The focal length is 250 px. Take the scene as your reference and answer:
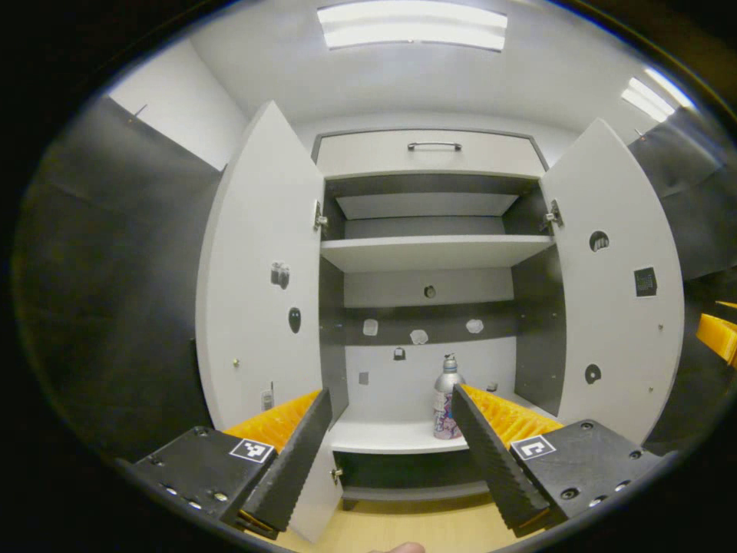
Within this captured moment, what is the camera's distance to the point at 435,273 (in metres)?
0.635

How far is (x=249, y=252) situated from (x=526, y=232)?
0.575m

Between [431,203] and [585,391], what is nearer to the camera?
[585,391]

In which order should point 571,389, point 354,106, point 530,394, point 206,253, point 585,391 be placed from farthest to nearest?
point 354,106
point 530,394
point 571,389
point 585,391
point 206,253

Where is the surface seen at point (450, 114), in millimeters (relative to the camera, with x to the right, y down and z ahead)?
(631, -1552, 1540)

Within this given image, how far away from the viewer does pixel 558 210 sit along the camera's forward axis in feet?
1.151

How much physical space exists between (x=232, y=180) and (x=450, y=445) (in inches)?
22.10

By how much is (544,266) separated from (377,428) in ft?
1.826

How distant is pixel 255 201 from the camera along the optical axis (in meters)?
0.227

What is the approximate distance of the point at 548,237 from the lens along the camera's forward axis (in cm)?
39.2

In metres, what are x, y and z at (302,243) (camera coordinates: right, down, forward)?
(-0.099, -0.056, 0.350)

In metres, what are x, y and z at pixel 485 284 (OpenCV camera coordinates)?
(0.317, 0.024, 0.612)

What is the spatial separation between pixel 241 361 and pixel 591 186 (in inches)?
21.03

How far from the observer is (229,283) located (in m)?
0.189

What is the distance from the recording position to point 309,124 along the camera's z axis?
5.515 feet

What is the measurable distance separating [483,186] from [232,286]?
51.6cm

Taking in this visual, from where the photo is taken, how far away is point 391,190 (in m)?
0.507

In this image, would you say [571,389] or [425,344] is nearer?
[571,389]

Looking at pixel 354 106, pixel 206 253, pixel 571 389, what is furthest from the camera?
pixel 354 106

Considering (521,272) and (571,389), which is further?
(521,272)

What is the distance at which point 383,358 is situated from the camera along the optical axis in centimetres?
62.0

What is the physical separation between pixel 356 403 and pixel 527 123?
2592 mm

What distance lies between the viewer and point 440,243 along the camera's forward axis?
1.394 feet
